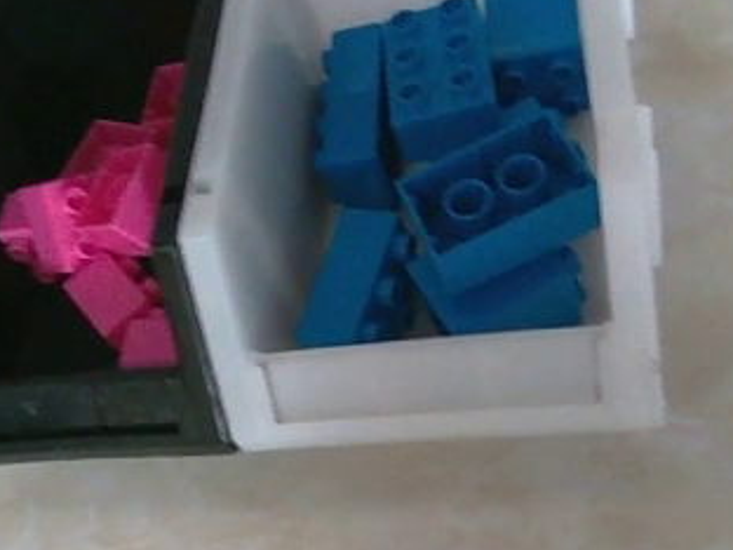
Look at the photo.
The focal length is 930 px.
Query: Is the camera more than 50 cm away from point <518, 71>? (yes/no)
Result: No
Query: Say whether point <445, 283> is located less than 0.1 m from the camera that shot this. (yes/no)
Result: No
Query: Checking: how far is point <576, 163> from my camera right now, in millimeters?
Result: That's 250 mm.
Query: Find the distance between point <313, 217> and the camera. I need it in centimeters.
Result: Approximately 32.2 cm.
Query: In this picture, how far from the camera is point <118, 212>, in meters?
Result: It's about 0.294 m away.
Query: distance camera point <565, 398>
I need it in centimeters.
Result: The camera is 23.9 cm from point <565, 398>.
